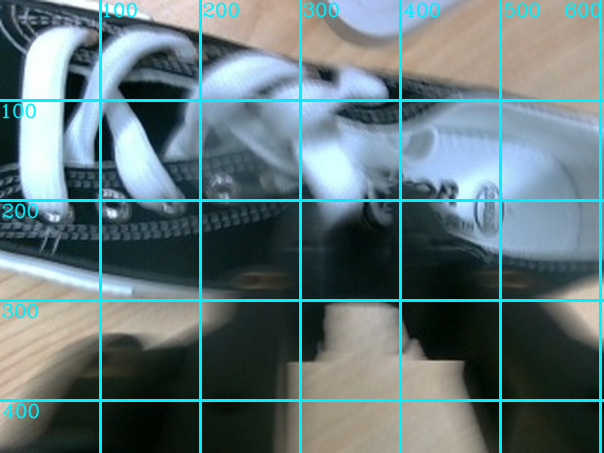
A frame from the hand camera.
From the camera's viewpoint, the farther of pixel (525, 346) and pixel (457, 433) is pixel (457, 433).
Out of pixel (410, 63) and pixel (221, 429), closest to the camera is pixel (221, 429).
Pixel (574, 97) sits 17.1cm from the camera.
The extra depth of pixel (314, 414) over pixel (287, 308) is 9.6cm.
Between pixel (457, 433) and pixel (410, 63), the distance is 15.8cm.
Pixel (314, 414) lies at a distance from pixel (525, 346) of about 12.8cm.
